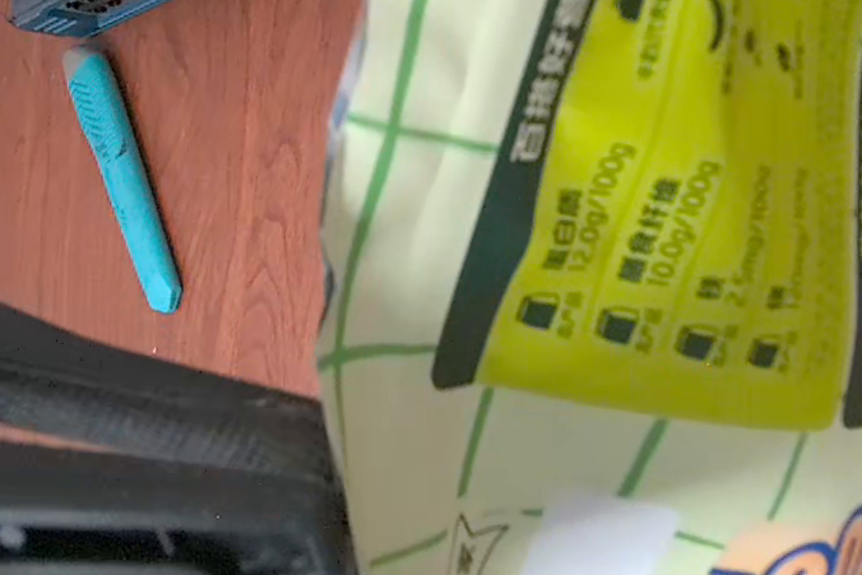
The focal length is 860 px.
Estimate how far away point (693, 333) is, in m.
0.109
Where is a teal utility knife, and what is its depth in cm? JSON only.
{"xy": [98, 102], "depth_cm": 47.3}
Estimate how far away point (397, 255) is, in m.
0.085
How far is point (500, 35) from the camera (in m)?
0.083
